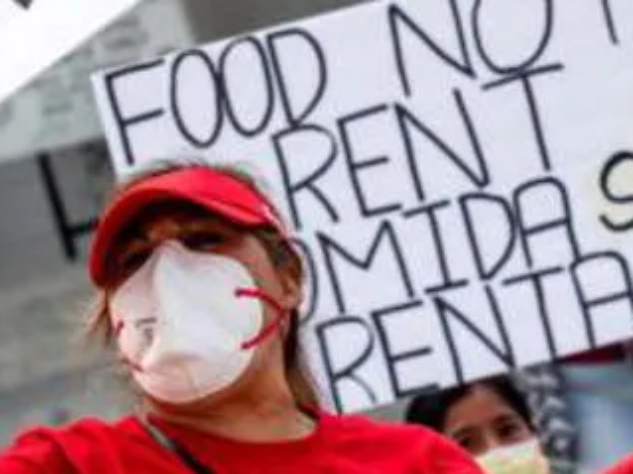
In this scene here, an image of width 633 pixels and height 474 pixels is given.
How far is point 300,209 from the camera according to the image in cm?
571

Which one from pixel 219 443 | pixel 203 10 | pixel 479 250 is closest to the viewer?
pixel 219 443

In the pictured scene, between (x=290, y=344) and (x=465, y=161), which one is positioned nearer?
(x=290, y=344)

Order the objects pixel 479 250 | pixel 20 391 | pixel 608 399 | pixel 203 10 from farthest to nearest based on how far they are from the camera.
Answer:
1. pixel 203 10
2. pixel 20 391
3. pixel 608 399
4. pixel 479 250

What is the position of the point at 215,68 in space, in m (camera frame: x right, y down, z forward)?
(-0.18, -0.31, 5.56)

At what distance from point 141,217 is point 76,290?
9.45m

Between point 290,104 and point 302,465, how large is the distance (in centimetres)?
276

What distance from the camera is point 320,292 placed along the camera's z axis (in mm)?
5572

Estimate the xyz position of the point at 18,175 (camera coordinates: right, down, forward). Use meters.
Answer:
(-1.41, -0.29, 14.55)

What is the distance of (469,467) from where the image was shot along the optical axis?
3.05m

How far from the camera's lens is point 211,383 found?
2920 mm

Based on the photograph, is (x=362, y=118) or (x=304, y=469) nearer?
(x=304, y=469)

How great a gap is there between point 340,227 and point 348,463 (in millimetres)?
2702

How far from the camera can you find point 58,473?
2.80 metres

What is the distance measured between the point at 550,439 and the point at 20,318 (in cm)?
548

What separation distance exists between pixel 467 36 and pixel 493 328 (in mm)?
588

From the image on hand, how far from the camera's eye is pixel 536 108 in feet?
18.5

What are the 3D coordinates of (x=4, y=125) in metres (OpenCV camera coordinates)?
(-1.38, -0.49, 13.56)

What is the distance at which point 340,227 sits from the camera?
18.5 ft

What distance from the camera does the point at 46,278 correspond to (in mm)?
12738

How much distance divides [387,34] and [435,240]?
1.27 feet

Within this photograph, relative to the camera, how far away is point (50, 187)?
14.2 m

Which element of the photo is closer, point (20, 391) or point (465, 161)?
point (465, 161)
